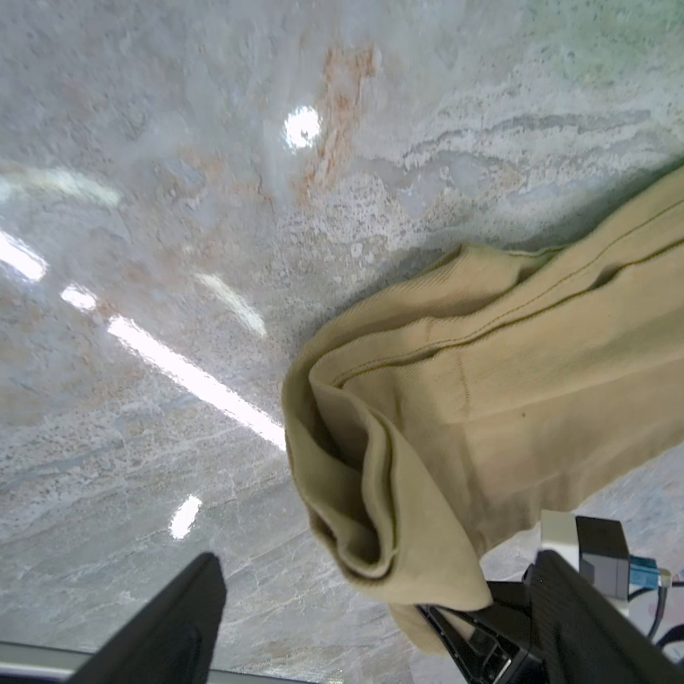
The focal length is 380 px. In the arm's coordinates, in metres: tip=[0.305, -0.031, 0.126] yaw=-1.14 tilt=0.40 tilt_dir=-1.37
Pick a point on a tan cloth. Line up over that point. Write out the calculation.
Tan cloth: at (518, 374)
Where the gripper would land: (290, 339)
Gap right in the image: about 0.125 m
Gap up in the image: about -0.039 m
Image right, in the arm's axes = (cos(yaw), sin(yaw)) = (cos(-1.14), sin(-1.14)) = (0.418, -0.909)
Image up, in the arm's axes = (-sin(yaw), cos(yaw)) = (0.909, 0.418)
Move = gap right * image right + gap up * image up = 0.125 * (0.418, -0.909) + (-0.039) * (0.909, 0.418) = (0.017, -0.130) m
Goal = tip + move = (0.305, -0.031) + (0.017, -0.130) = (0.322, -0.161) m
Length of the move = sqrt(0.017^2 + (-0.130)^2) = 0.131 m
Lined up before the move (within 0.02 m)? 0.131 >= 0.02, so no
